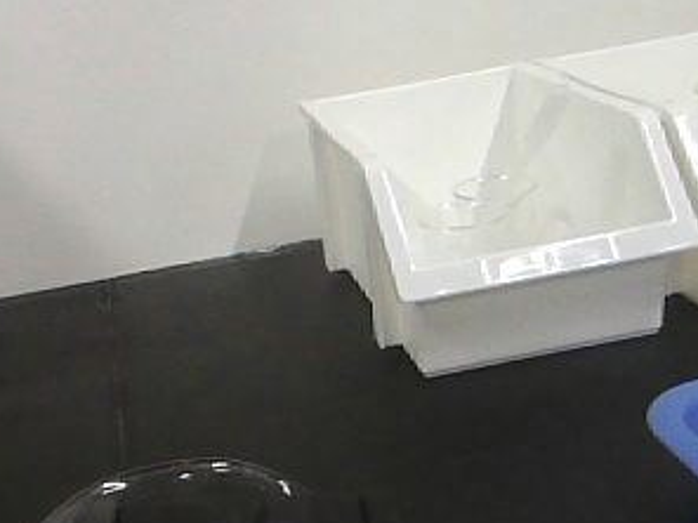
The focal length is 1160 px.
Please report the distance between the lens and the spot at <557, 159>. ~700 millimetres.
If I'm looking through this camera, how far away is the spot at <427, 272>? ~570 millimetres.
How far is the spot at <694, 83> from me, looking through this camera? ~802 millimetres.
